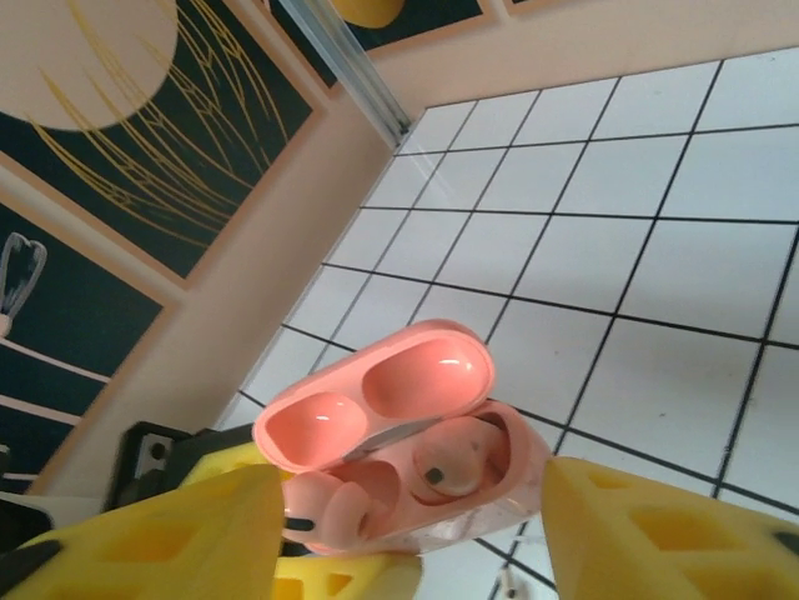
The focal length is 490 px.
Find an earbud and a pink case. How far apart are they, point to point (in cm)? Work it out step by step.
Earbud: at (326, 511), depth ≈ 10.6 cm
Pink case: at (347, 421), depth ≈ 11.4 cm
Gap in the image plane ≈ 1.8 cm
Depth gap = 11.4 - 10.6 = 0.8 cm
Total distance = sqrt(gap in the image plane^2 + depth gap^2) = sqrt(1.8^2 + 0.8^2) = 2.0 cm
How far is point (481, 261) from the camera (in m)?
0.511
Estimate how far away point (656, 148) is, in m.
0.464
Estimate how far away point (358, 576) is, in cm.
11.1
